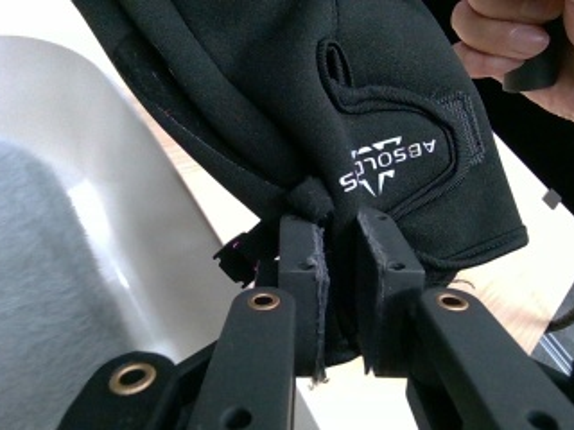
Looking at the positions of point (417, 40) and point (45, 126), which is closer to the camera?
point (417, 40)

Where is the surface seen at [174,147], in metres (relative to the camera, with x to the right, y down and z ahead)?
(-0.090, -0.054, 0.318)

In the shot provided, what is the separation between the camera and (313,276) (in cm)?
7.7

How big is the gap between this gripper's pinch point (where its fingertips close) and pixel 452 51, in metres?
0.07

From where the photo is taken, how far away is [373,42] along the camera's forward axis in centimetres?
10.5

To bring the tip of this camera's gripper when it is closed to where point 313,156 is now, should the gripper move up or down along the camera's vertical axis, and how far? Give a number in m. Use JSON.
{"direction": "up", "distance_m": 0.022}

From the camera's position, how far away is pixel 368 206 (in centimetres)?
10.5

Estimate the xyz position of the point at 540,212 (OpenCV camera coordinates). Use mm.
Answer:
(337, -3, 502)

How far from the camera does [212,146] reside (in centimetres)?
9.8

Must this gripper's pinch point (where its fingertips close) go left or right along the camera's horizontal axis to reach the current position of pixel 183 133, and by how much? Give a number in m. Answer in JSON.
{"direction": "left", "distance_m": 0.039}

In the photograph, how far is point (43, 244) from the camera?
0.18 metres

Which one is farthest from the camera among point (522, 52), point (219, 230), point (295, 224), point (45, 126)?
point (219, 230)

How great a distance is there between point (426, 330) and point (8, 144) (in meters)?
0.22

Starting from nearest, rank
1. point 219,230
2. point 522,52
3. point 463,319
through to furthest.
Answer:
point 463,319, point 522,52, point 219,230

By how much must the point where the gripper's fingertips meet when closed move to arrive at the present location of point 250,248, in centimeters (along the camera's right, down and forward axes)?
(-2.4, 0.2, 0.3)

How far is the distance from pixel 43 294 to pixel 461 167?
167 mm

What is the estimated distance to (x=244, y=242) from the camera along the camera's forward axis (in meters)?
0.12

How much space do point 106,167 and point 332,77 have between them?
0.18 metres

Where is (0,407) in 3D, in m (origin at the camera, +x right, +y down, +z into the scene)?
(-0.098, 0.067, 0.136)

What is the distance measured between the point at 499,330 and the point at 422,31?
0.285 feet

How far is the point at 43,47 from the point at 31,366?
155mm

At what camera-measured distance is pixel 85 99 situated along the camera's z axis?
219 millimetres

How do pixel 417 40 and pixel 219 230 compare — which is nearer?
pixel 417 40

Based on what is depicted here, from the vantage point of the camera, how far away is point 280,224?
0.344 feet

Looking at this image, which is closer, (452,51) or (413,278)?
(413,278)

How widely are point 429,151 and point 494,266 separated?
1.135 feet

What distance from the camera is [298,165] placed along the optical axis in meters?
0.10
